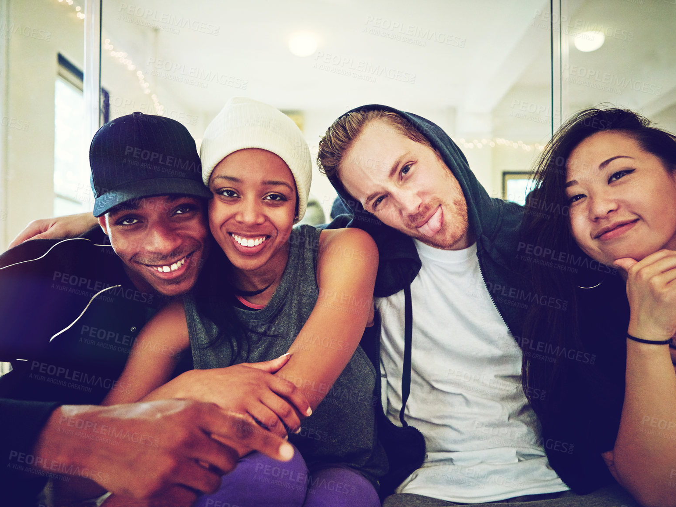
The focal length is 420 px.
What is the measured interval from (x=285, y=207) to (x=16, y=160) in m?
2.32

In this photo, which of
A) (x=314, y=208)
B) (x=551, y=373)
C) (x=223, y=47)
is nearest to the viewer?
(x=551, y=373)

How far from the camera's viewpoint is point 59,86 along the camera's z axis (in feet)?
9.53

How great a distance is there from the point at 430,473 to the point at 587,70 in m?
2.55

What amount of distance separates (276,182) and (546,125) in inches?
149

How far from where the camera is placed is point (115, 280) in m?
1.12

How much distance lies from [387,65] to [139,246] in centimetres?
358

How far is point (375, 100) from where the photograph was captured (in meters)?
4.51

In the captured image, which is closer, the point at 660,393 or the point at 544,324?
the point at 660,393

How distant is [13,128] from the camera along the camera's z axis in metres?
2.44

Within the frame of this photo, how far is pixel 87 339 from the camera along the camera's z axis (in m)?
1.09

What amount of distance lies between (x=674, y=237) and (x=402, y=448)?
2.73 feet

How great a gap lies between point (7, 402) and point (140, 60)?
3.35m

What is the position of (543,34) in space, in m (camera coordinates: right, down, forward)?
(1.51, -1.61, 3.15)

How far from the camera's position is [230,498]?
81 cm

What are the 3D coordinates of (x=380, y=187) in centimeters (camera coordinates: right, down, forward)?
(11, -18, 116)

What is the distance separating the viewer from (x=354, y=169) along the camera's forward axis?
1.20 meters

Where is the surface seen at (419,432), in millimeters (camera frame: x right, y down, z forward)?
(217, 481, 1131)

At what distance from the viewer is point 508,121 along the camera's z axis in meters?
4.05

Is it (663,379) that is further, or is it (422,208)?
(422,208)

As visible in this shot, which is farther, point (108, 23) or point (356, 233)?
point (108, 23)

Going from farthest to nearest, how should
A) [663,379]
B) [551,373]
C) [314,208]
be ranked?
[314,208], [551,373], [663,379]

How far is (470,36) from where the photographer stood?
11.8 ft
